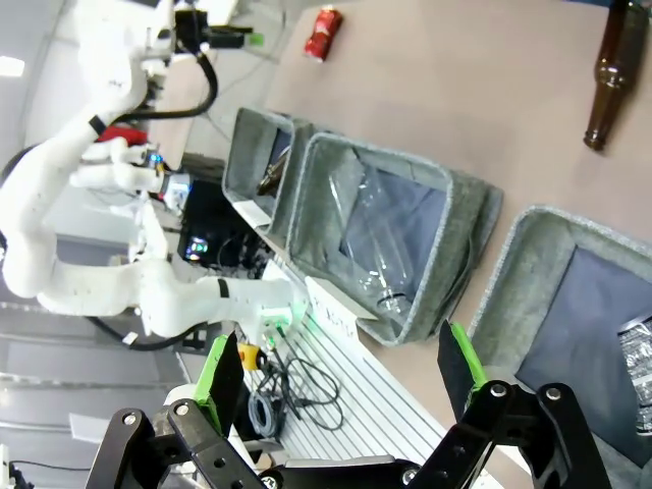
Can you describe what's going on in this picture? A robot gripper with green-edged fingers is held over a tan table with grey fabric bins holding items such as a clear plastic bottle, while a white robot arm stands on the left.
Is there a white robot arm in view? Yes, there is.
does pixel (399,317) exceed 80 centimetres in distance from the camera
Write 1 for yes and 0 for no. 0
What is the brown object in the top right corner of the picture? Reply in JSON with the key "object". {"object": "glass bottle"}
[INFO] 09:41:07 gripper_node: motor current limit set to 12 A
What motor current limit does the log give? 12 A
